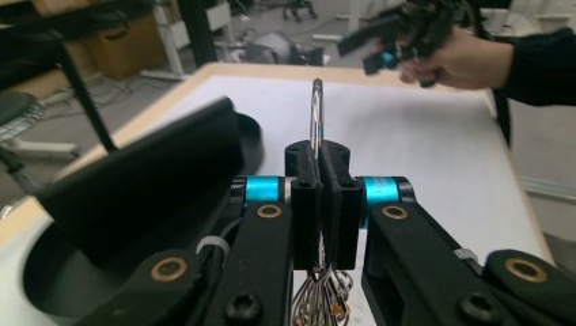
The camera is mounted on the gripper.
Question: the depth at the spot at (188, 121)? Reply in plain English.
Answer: Estimated at 28.7 centimeters.

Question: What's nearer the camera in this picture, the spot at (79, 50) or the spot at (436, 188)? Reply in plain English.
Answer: The spot at (436, 188), I think.

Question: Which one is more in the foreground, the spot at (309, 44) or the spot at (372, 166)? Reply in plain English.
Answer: The spot at (372, 166) is in front.

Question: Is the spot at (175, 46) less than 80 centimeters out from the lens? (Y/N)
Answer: N

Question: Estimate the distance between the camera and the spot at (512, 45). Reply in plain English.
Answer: I'd say 35.8 centimeters.

